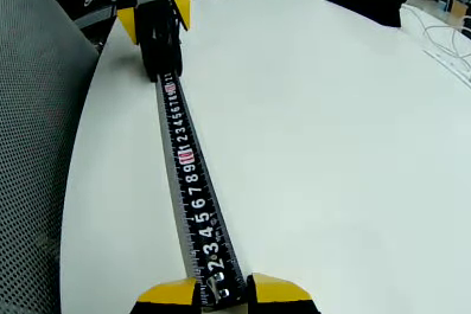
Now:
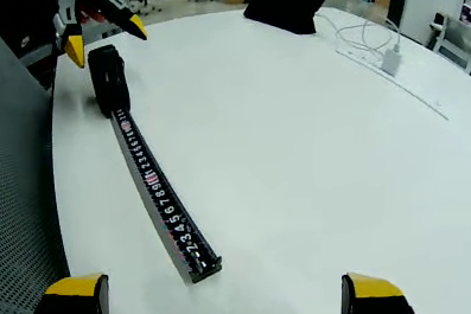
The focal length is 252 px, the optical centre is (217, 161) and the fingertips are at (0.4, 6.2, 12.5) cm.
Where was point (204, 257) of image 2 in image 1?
[229, 283]
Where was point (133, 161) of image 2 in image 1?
[168, 131]
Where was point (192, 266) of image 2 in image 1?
[208, 292]
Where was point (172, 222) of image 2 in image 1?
[198, 221]
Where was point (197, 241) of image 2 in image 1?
[225, 257]
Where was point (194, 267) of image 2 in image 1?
[210, 294]
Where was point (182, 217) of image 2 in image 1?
[212, 217]
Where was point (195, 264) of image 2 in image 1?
[211, 292]
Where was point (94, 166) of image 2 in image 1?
[123, 134]
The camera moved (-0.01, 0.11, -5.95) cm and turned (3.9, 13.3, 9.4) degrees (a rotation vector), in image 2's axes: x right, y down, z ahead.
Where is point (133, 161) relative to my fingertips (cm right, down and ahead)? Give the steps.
Same point in image 1: (168, 131)
Lens distortion: too large to triangulate
Depth ≈ 24.9 cm
Right of the camera ≈ -8.6 cm
Down from the camera ≈ 0.1 cm
From the fingertips = (right, down, depth) - fingertips = (-8.6, 0.1, 24.9) - (0.4, 6.2, 12.5) = (-9.0, -6.1, 12.4) cm
Is that point where the fingertips would close? no
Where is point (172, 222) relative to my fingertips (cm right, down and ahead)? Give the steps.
Same point in image 1: (198, 221)
Lens distortion: small
With the camera's turn undone = (198, 221) rotated by (-3.9, -13.3, -9.4) degrees = (149, 250)
Parallax in y = 250 - 222 = 28 px
Pixels from centre = 250 - 161 = 89 px
Depth = (focal length · move down - pixels from centre · move ahead) / parallax = (252 · 0.11 - 89 · (-5.95)) / 28 = (27.72 - (-529.55)) / 28 = 557.27 / 28 = 19.9 cm
Right of the camera ≈ -3.6 cm
Down from the camera ≈ 5.0 cm
From the fingertips = (right, down, depth) - fingertips = (-3.6, 5.0, 19.9) - (0.4, 6.2, 12.5) = (-4.0, -1.2, 7.4) cm
Is that point where the fingertips would close? no
